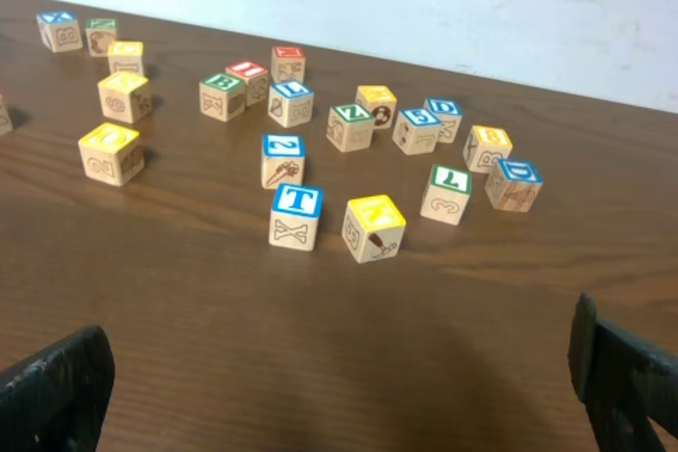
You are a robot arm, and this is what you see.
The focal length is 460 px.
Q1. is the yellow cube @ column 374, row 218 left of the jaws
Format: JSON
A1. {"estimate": false}

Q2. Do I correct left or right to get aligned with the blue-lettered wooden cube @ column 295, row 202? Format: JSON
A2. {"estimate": "left"}

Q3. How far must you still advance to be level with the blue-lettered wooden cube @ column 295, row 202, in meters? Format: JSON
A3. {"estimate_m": 0.188}

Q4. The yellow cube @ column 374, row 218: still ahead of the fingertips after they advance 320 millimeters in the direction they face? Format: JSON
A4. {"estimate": false}

